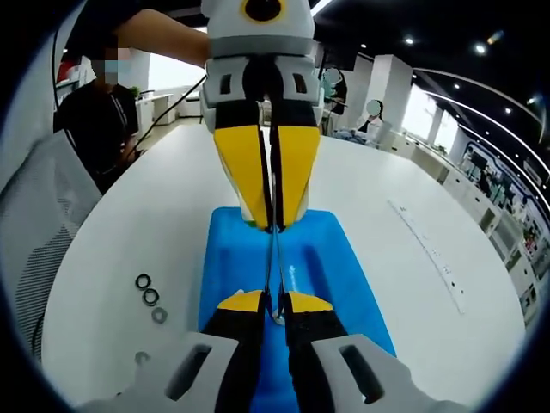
point (154, 225) depth (from camera)	195 mm.
point (360, 274) distance from point (254, 103)	143 mm.
proximity winner point (409, 143) vs point (360, 274)	Point (360, 274).
point (409, 143) ↔ point (374, 217) distance	3108 mm.
point (151, 191) observed depth	247 mm.
distance from camera to point (374, 217)	288 mm.
shallower of point (196, 289) and point (254, 103)	Point (254, 103).
